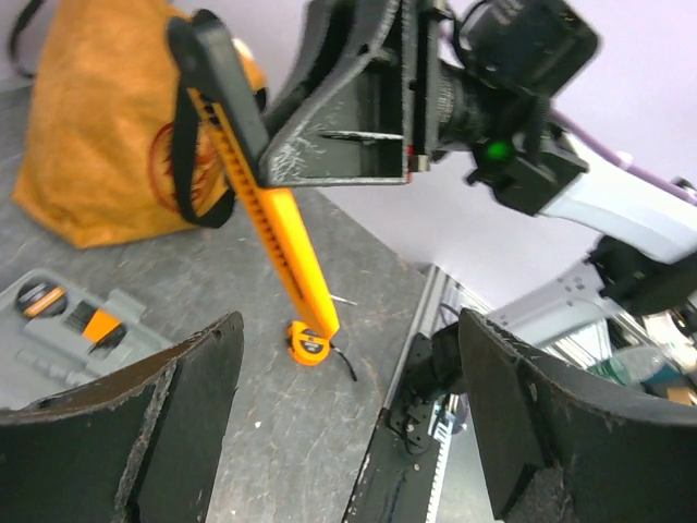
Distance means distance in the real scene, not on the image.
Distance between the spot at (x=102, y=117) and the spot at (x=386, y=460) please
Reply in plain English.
The spot at (x=102, y=117) and the spot at (x=386, y=460) are 22.1 inches apart.
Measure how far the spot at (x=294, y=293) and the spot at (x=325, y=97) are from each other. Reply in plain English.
A string stretched from the spot at (x=294, y=293) to the spot at (x=325, y=97) would measure 3.7 inches.
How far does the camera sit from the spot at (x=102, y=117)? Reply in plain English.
From the viewpoint of this photo, the spot at (x=102, y=117) is 18.5 inches away.
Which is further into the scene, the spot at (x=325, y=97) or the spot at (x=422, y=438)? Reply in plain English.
As for the spot at (x=325, y=97) and the spot at (x=422, y=438), the farther away is the spot at (x=422, y=438).
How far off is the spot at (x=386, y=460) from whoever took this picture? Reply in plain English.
From where the picture was taken, the spot at (x=386, y=460) is about 23.5 inches away.
